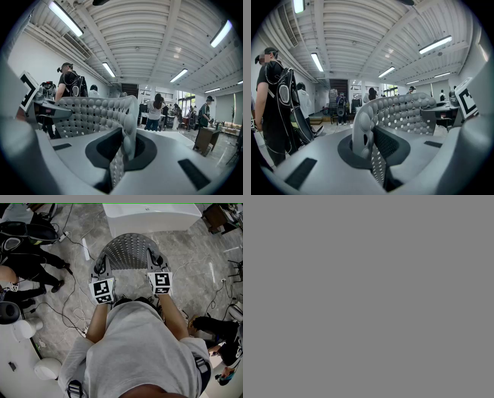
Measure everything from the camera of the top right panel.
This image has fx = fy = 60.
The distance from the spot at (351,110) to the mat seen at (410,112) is 3.93 metres.
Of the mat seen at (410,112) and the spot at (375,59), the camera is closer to the mat seen at (410,112).
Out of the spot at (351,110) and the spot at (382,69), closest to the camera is the spot at (382,69).
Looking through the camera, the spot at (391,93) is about 4.97 metres away.
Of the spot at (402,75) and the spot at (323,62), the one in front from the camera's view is the spot at (323,62).
